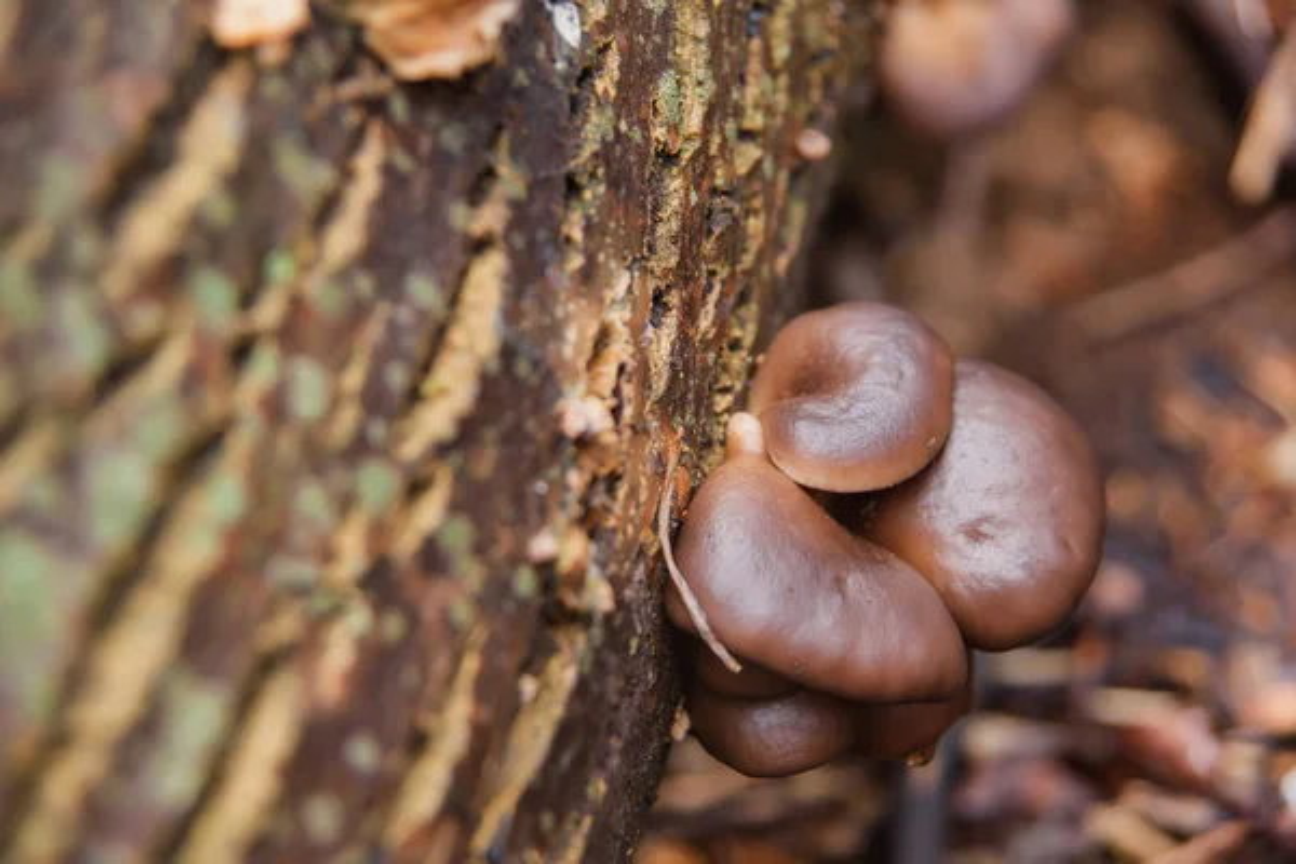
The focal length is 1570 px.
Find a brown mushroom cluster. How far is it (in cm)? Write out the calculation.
Pixel: (875, 541)
Endpoints: (733, 765), (988, 368)
Size in pixels = √((988 - 733)² + (765 - 368)²) = 472 px
Actual size ≈ 7.0 cm
Distance = focal length × actual size / size in pixels = 1570 × 7.0 / 472 = 23.3 cm
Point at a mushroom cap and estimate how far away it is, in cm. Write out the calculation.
Pixel: (811, 592)
Endpoints: (690, 510), (957, 690)
Size in pixels = √((957 - 690)² + (690 - 510)²) = 322 px
Actual size ≈ 4.4 cm
Distance = focal length × actual size / size in pixels = 1570 × 4.4 / 322 = 21.5 cm
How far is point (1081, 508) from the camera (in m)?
0.243
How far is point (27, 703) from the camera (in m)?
0.155
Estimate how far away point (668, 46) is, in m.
0.231
